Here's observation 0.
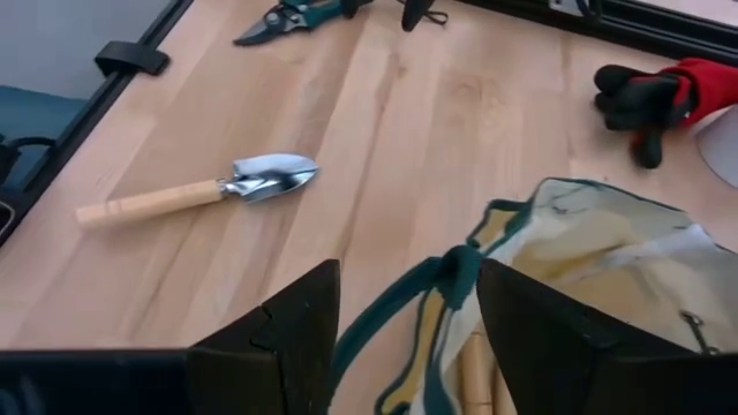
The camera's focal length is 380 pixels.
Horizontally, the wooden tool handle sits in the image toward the left.
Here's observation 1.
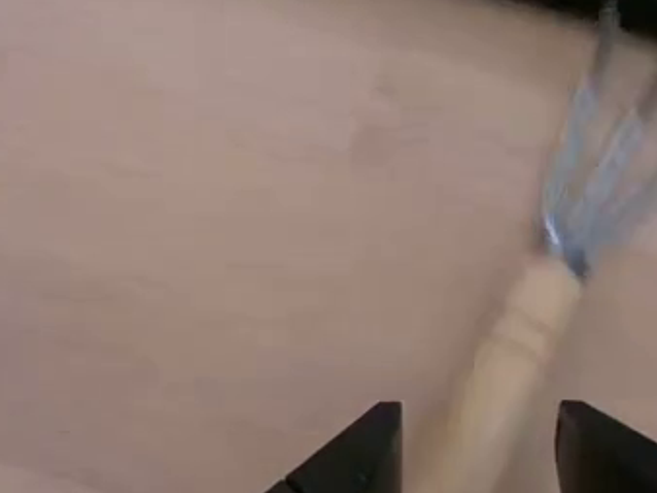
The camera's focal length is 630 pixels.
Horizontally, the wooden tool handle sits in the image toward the right.
